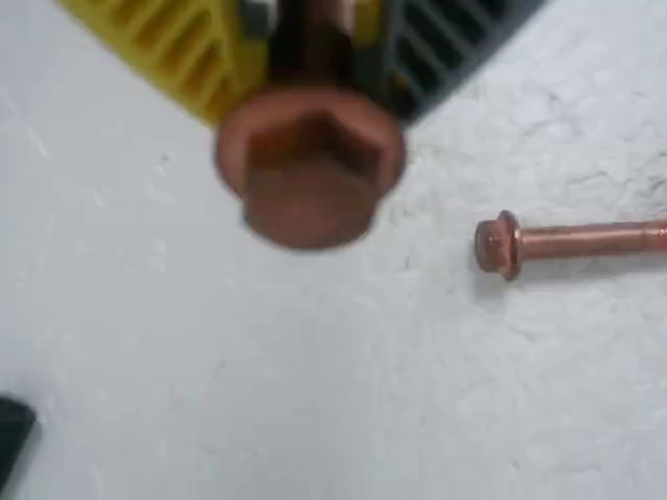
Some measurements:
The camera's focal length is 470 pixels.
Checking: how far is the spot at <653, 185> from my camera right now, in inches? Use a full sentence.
Along the camera's viewing axis, the spot at <653, 185> is 10.9in out.
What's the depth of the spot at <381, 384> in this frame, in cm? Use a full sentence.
In this image, the depth of the spot at <381, 384> is roughly 27.5cm.
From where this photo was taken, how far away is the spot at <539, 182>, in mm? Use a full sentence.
The spot at <539, 182> lies at roughly 282mm from the camera.
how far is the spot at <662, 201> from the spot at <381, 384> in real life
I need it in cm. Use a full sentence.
The Euclidean distance from the spot at <381, 384> to the spot at <662, 201> measures 19.4cm.
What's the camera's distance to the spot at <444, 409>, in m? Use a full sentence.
Looking through the camera, the spot at <444, 409> is about 0.271m away.
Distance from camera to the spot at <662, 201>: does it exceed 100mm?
yep
